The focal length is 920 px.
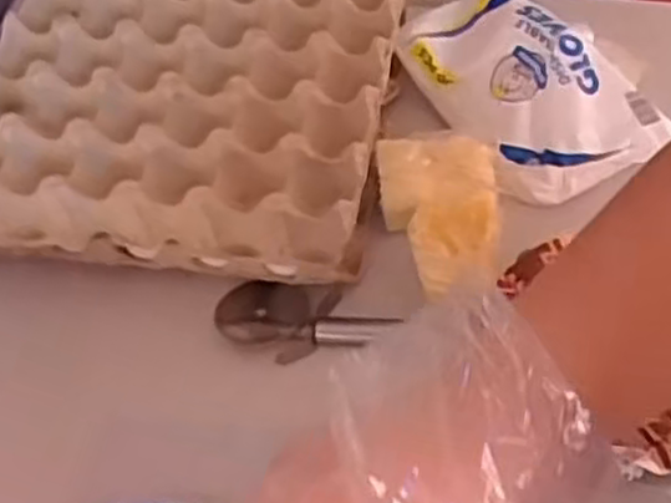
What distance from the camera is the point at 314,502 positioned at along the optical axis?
29.8 centimetres

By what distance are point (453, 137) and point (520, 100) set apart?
65 millimetres

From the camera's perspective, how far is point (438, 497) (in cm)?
27.1

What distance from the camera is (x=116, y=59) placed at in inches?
27.66

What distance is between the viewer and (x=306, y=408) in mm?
590

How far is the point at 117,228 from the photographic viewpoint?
24.90 inches

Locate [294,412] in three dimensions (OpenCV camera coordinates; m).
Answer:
(-0.024, 0.101, 0.593)

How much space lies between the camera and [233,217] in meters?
0.619

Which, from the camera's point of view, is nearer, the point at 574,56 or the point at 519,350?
the point at 519,350

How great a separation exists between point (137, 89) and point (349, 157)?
0.182m

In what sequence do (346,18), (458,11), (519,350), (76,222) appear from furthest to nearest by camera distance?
1. (458,11)
2. (346,18)
3. (76,222)
4. (519,350)

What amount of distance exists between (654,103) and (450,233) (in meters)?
0.210

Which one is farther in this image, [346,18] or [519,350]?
[346,18]

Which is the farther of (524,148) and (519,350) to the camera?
(524,148)

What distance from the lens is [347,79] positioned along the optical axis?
2.267 feet

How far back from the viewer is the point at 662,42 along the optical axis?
737 mm

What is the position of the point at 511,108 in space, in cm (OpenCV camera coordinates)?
(13.5, -11.0, 69.1)

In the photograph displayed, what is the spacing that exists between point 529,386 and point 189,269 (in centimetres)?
42.1

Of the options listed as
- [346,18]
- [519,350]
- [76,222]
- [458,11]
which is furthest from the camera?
[458,11]

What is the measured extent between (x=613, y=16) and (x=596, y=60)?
10.6 cm

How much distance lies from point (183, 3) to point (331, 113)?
0.563ft

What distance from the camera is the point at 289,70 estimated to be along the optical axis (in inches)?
27.29

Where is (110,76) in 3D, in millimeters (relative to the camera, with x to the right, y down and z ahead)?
(-156, -124, 677)
